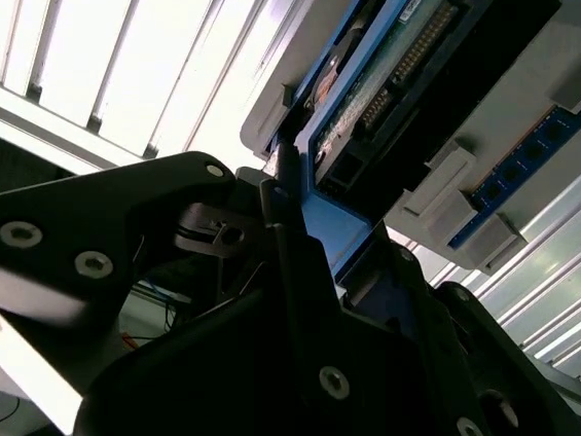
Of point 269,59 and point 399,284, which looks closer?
point 399,284

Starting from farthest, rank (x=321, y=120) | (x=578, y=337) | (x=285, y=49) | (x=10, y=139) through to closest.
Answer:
1. (x=578, y=337)
2. (x=10, y=139)
3. (x=285, y=49)
4. (x=321, y=120)

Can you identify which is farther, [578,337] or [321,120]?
[578,337]

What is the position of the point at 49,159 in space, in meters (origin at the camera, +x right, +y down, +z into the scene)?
(-0.166, -0.040, 0.277)

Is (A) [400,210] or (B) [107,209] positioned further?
(A) [400,210]

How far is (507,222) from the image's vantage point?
28.0cm

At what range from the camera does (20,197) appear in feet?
0.24

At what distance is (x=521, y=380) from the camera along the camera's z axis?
9.4 centimetres

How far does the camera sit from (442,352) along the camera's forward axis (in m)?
0.08

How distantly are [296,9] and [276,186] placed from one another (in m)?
0.15

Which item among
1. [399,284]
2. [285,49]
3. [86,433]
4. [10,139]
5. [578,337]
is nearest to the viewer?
[86,433]

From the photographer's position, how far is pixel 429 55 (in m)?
0.10

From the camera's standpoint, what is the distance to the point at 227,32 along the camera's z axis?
0.23 metres

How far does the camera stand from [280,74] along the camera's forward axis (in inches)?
9.40

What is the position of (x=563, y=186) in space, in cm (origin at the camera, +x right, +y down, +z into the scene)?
(18.7, -2.2, 27.8)

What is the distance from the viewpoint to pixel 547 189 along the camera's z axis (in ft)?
0.91

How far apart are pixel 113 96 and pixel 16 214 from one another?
0.691ft

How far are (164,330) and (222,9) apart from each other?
1.26 metres

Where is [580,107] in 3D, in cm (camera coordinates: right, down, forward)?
(16.3, -6.2, 22.7)

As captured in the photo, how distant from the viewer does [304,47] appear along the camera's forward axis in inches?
9.05

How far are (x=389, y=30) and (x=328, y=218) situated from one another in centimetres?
5.7

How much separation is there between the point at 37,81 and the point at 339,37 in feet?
0.62

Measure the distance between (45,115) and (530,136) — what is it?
30.9 centimetres
